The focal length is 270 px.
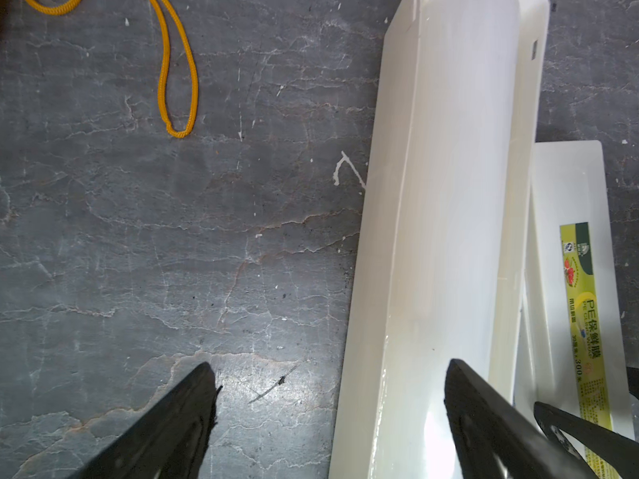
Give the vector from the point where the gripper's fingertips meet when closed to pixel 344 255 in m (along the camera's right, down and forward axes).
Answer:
(0.015, -0.036, 0.107)

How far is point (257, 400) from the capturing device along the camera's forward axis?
0.636ft

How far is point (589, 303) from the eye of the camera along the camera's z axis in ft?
0.657

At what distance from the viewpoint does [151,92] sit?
18.4cm

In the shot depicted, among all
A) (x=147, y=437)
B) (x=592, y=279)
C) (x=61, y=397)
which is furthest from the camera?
(x=592, y=279)

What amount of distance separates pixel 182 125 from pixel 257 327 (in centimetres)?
14.2

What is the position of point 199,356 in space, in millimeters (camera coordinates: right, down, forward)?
(-81, 74, 188)

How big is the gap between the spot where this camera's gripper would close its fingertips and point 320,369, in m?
0.112

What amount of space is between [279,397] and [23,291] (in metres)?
0.171

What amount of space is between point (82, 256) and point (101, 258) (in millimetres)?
10

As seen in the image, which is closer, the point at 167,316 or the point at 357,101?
the point at 167,316

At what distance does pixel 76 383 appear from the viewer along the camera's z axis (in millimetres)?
177

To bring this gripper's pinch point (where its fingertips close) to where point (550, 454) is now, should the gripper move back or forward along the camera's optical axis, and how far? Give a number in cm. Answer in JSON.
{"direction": "back", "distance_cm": 4.0}

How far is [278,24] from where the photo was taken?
0.197 meters

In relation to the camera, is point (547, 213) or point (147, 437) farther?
point (547, 213)

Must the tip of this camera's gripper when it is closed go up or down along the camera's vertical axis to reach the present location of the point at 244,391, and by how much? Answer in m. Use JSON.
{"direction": "down", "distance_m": 0.052}

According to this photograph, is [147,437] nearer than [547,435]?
Yes

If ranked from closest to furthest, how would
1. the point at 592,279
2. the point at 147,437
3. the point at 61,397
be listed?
the point at 147,437, the point at 61,397, the point at 592,279

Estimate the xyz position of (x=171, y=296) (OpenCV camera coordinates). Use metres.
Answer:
(-0.099, 0.036, 0.185)

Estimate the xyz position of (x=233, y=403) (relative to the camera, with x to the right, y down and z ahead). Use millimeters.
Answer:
(-59, 105, 191)

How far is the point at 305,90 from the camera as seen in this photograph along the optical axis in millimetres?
200

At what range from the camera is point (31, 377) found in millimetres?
173

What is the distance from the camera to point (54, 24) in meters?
0.175

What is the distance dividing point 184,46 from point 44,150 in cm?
10.8

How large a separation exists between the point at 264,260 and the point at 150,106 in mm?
124

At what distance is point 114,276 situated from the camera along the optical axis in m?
0.180
